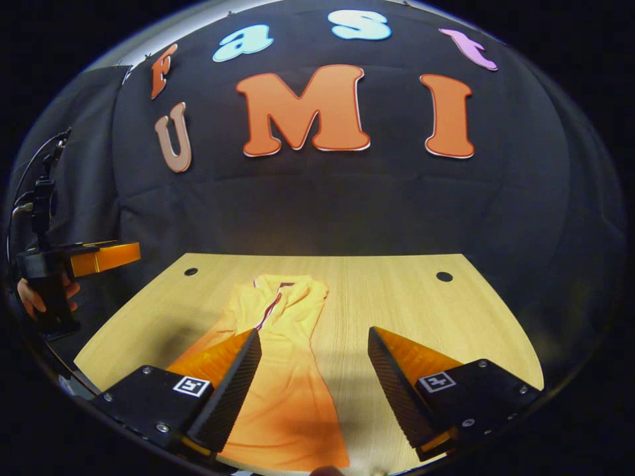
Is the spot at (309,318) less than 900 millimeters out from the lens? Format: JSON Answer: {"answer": true}
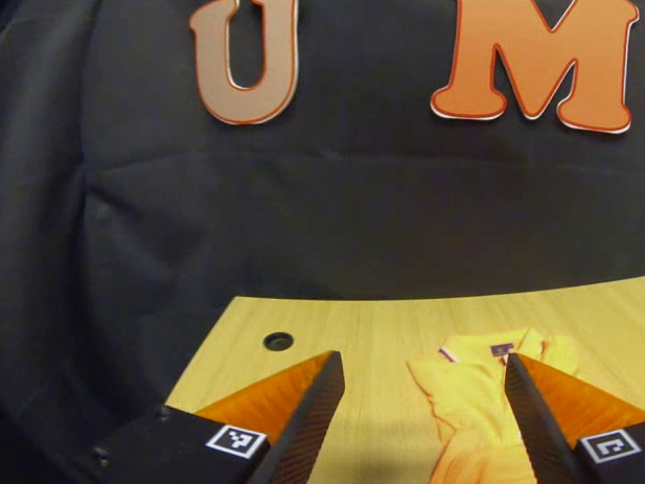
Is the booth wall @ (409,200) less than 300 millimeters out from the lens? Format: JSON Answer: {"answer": false}
